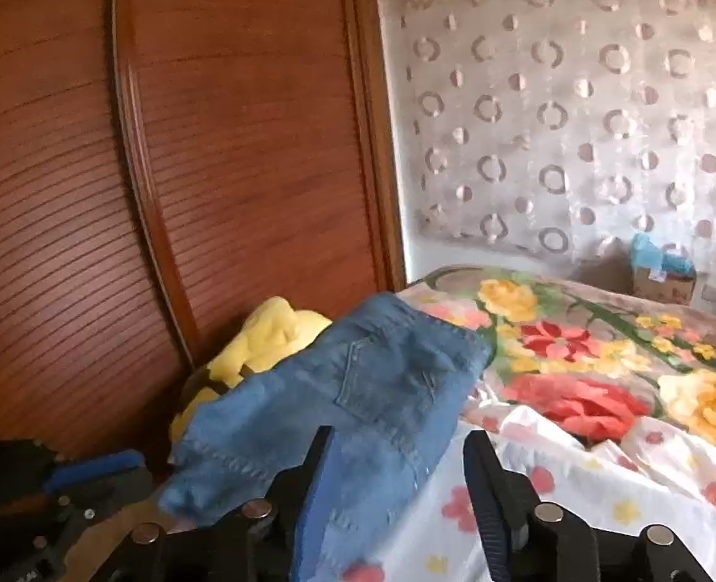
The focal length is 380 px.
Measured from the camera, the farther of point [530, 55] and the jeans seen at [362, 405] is point [530, 55].
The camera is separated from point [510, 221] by 1.857 meters.
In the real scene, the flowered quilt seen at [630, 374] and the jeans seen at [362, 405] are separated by 0.798 meters, point to point.
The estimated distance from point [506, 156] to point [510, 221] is 0.340 meters.
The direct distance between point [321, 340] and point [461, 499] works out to 0.202 meters.
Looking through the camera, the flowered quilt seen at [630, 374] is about 0.745 meters away.
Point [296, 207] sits 0.958 meters from the camera.
